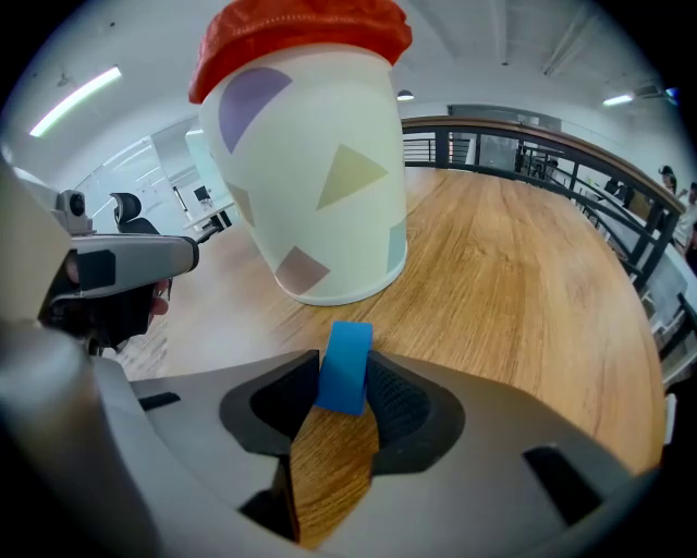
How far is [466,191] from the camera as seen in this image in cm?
35.8

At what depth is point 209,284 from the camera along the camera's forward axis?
0.845ft

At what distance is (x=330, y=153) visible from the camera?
8.4 centimetres

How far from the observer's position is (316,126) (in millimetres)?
73

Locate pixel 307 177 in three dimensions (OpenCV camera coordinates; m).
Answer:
(-0.022, -0.059, 0.091)

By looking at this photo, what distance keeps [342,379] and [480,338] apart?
0.12m

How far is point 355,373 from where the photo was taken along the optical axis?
0.318ft

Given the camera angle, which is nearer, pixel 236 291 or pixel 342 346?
pixel 342 346

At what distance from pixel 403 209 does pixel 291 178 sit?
0.11 metres

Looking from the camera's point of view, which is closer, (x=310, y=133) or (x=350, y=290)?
(x=310, y=133)

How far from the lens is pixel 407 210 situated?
31.3cm

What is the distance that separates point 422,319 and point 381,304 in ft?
0.13

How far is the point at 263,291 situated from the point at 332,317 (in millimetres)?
113

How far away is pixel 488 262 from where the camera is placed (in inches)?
6.59

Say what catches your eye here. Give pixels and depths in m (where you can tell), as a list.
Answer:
- blue block (344, 366): 0.099 m
- wooden table (512, 284)

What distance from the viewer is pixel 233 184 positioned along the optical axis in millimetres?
102

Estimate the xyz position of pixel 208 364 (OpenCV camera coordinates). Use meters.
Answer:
(-0.147, 0.098, 0.137)

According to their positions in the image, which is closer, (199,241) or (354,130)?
(354,130)
